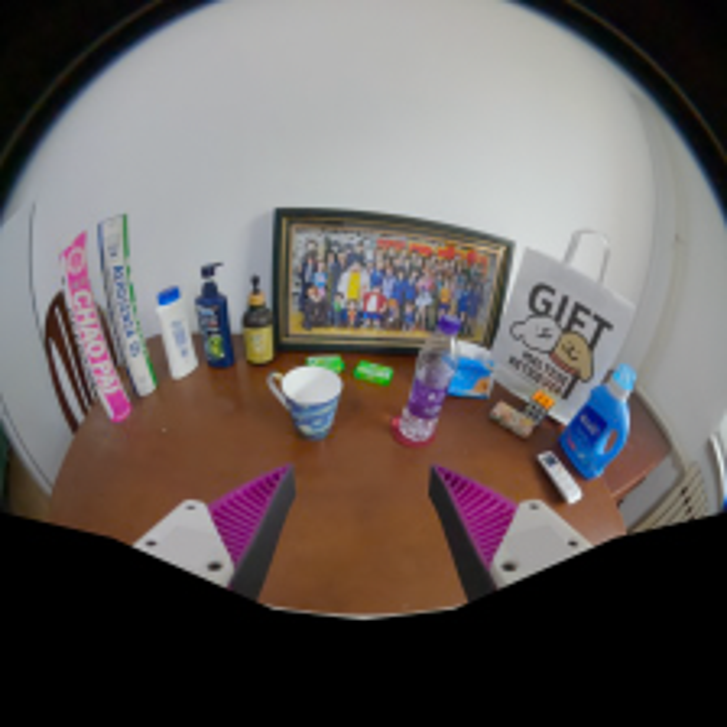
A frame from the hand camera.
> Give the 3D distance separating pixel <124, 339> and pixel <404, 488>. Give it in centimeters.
Approximately 59cm
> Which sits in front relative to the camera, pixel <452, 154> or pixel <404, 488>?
Pixel <404, 488>
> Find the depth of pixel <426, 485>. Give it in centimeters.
Approximately 42cm
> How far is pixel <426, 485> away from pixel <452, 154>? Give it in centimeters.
Approximately 75cm
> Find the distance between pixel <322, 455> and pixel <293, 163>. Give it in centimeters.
Approximately 63cm
